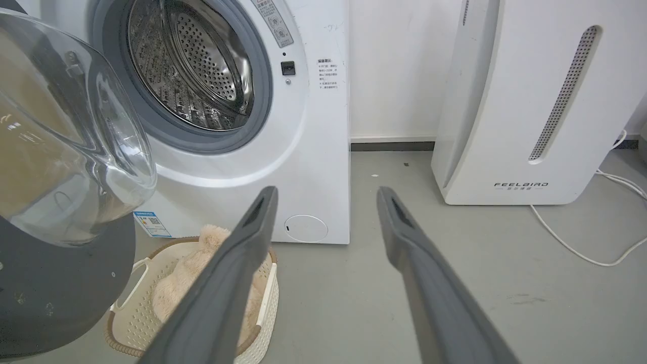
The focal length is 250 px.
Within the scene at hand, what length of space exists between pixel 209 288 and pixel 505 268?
0.754 m

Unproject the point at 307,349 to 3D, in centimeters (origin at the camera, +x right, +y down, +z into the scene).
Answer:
(-3.0, 35.4, 51.0)

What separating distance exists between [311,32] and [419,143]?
78.2 cm

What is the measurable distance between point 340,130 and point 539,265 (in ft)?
1.997

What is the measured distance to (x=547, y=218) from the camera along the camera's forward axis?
0.707m

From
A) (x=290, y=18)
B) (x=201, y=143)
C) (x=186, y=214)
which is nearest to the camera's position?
(x=290, y=18)

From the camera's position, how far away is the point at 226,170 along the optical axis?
0.570 m

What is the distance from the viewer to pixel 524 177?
66.7cm

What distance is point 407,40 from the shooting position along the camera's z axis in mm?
791

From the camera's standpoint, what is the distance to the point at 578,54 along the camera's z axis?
464 mm

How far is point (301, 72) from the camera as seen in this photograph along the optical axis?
1.375 feet

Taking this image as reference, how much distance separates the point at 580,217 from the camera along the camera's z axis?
2.275 ft

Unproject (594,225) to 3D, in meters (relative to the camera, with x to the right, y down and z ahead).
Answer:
(0.768, 0.133, 0.665)

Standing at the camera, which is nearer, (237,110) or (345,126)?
(345,126)

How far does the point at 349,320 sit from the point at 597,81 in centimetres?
72.6

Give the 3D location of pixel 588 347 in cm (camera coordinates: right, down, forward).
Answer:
(52.7, 33.4, 45.2)

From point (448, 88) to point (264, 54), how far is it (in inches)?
21.91

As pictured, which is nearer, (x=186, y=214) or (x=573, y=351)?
(x=573, y=351)

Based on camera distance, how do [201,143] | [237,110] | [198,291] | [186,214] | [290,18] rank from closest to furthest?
1. [198,291]
2. [290,18]
3. [201,143]
4. [186,214]
5. [237,110]

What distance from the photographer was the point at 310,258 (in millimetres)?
682

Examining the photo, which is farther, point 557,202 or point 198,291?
point 557,202

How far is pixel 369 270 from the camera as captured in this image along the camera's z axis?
2.107 ft

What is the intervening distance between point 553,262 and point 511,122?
0.371m
